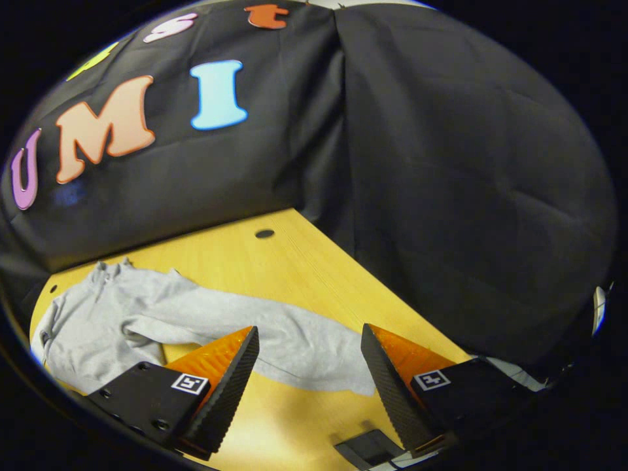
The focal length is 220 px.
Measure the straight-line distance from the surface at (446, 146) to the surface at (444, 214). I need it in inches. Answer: 9.3 inches.
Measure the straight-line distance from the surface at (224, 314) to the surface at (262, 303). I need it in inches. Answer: 2.7 inches.
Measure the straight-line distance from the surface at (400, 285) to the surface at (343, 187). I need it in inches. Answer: 19.8 inches.
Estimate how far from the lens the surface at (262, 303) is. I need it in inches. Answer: 12.5 inches.
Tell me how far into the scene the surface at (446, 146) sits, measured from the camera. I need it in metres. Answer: 0.472 metres.
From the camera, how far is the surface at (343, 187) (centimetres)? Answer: 82.1 centimetres.
